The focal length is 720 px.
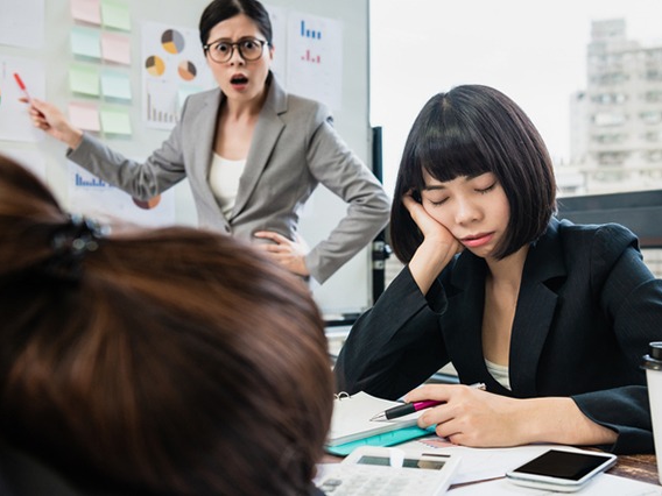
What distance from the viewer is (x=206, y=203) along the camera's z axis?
2.23 metres

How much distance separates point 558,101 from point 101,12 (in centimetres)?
164

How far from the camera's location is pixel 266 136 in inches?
85.3

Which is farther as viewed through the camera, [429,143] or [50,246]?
[429,143]

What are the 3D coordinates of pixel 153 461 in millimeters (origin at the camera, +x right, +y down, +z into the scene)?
(-80, 96, 329)

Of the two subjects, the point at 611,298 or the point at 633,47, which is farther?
the point at 633,47

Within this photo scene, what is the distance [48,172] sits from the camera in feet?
7.45

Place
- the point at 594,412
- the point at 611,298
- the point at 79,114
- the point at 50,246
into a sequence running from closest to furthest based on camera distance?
the point at 50,246 < the point at 594,412 < the point at 611,298 < the point at 79,114

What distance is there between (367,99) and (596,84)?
90 cm

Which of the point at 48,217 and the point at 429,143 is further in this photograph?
the point at 429,143

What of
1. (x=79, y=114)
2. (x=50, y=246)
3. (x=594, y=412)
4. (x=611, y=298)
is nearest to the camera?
(x=50, y=246)

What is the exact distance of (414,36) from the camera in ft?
10.3

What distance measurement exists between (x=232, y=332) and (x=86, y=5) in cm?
223

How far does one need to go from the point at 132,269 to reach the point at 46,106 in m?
2.06

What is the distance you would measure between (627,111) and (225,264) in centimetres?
248

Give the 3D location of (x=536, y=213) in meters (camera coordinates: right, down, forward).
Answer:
(0.38, -0.06, 1.32)

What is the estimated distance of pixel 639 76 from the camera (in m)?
2.50

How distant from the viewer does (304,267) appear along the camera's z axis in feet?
7.36

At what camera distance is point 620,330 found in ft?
3.91

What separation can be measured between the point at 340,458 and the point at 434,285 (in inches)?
23.6

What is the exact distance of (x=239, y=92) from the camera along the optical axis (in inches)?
83.7

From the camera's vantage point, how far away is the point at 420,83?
3.15 metres

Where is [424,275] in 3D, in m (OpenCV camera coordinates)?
(0.18, 0.05, 1.40)
